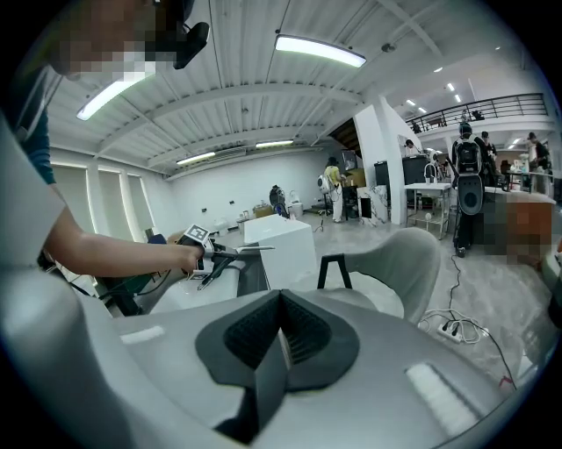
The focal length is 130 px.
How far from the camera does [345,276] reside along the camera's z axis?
2.077 feet

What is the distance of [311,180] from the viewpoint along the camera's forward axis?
4.907 m

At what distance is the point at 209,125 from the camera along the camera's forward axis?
7.732ft

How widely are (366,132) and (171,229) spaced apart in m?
6.369

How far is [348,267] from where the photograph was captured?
614 mm

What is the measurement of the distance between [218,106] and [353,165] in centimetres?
384.9

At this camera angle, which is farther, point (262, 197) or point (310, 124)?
point (262, 197)

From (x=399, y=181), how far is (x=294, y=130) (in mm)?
3029

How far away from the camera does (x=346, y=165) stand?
3.585 m

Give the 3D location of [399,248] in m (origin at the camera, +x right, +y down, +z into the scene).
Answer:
(0.465, 0.101, 0.419)

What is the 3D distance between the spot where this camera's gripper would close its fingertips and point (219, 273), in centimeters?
35.5

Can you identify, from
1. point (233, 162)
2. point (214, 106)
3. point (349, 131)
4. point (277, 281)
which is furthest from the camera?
point (233, 162)

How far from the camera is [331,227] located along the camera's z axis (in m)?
2.896

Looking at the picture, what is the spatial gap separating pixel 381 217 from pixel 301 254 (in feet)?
6.775

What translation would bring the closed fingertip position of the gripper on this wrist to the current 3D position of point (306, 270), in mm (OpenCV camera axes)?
(294, 518, 1428)

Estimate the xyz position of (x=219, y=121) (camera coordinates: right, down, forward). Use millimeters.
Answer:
(-1361, -2235, 2338)

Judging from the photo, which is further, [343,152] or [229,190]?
[229,190]

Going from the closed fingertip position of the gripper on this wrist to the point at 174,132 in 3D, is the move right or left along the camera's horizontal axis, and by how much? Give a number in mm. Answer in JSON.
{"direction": "left", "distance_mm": 2331}

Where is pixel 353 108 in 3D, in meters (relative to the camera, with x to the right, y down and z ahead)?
(1.630, -2.633, 2.252)

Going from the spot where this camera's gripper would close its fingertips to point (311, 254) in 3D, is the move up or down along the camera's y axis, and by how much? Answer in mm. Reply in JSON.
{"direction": "down", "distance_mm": 317}

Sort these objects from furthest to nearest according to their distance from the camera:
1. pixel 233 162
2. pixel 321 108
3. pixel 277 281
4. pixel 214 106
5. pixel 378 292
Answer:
pixel 233 162
pixel 321 108
pixel 214 106
pixel 277 281
pixel 378 292

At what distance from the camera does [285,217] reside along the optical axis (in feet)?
7.077

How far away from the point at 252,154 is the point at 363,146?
11.047ft

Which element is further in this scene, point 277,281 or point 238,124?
point 238,124

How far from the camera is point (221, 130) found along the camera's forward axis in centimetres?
270.6

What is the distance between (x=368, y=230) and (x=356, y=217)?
36.59 inches

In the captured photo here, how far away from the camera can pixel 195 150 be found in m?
2.908
